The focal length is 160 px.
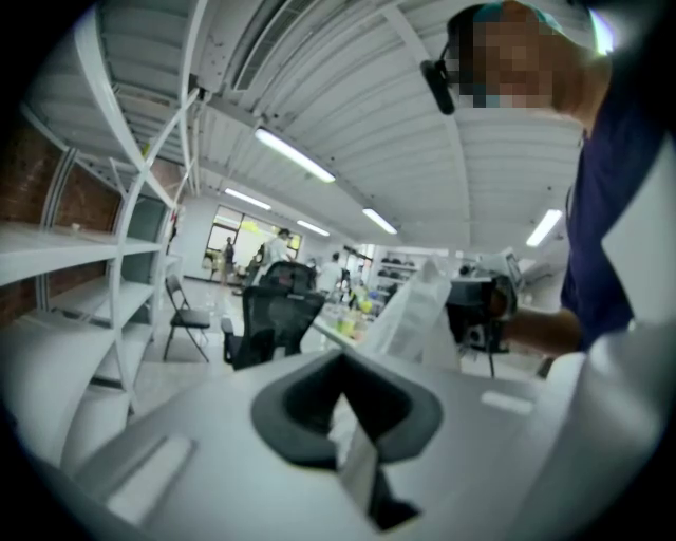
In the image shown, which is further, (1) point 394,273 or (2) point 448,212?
(1) point 394,273

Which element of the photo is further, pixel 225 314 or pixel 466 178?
pixel 225 314

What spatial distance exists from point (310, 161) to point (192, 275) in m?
4.607

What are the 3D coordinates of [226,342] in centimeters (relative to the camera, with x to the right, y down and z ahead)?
(-74.8, 48.8, 88.3)

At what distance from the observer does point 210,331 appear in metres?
1.725

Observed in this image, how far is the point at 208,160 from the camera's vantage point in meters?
2.348

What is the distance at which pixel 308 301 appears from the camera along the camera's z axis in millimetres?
930

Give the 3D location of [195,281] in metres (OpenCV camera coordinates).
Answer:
(-4.161, 0.342, 3.736)

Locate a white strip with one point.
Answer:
(357, 449)

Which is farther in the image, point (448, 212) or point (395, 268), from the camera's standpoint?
point (395, 268)

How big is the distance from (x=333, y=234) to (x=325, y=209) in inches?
35.43

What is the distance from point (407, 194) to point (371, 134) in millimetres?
1353

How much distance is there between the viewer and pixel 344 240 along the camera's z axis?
486.2 centimetres

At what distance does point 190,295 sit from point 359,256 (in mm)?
4240

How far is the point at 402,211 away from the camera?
318.5 centimetres

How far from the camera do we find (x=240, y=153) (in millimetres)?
2132

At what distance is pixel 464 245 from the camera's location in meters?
3.516

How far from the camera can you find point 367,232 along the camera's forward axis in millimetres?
4650
